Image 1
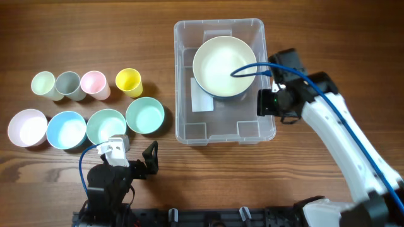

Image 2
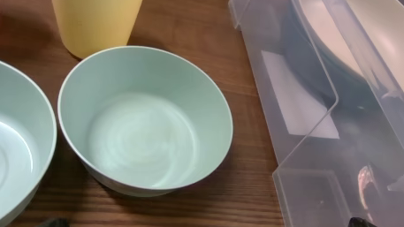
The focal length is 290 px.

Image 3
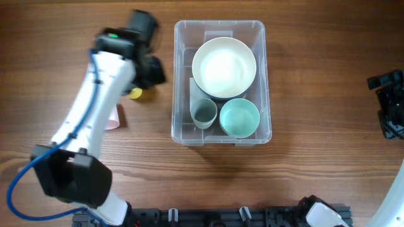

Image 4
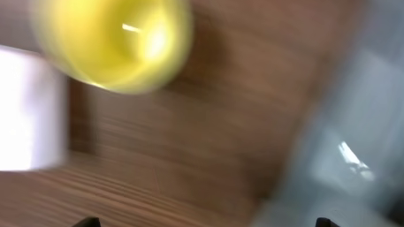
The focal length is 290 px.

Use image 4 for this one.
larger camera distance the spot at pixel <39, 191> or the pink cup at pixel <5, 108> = spot at pixel <39, 191>
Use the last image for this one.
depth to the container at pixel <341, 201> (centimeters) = 27.9
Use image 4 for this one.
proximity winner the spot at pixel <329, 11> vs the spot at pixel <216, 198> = spot at pixel <329, 11>
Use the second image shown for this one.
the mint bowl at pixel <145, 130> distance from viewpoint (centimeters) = 23.5
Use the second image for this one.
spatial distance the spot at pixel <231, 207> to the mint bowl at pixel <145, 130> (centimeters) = 9.3
